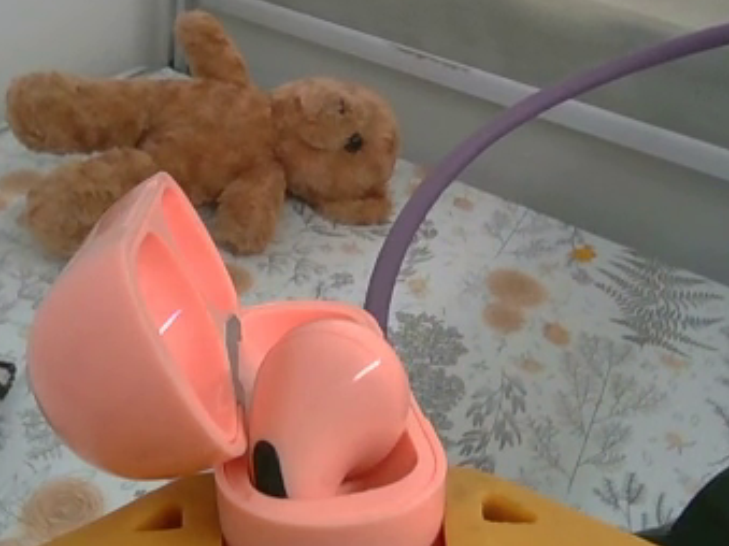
Find the lid. Give the pixel, then the depth in centimeters.

(130,336), 6.7cm

distance point (420,239) and point (682,471)

About 26.3cm

